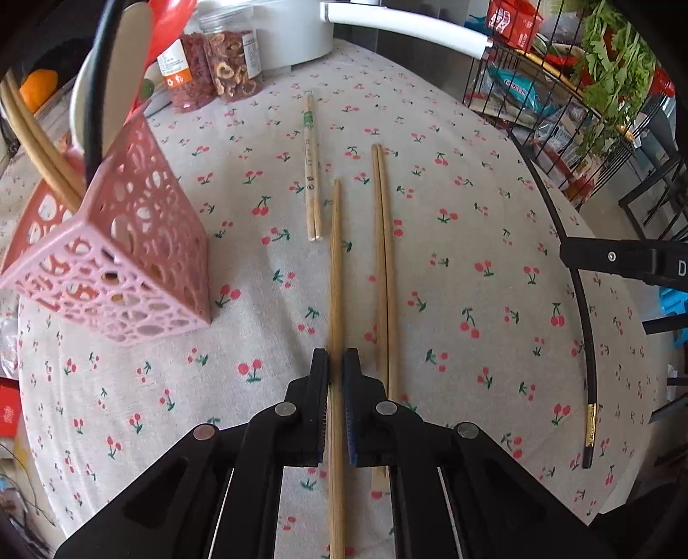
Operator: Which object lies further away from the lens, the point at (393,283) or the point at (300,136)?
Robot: the point at (300,136)
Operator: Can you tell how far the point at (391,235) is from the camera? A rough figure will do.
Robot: 160 millimeters
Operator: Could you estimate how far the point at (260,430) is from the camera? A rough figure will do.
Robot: 68 millimeters
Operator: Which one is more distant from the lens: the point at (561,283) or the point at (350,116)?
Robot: the point at (350,116)
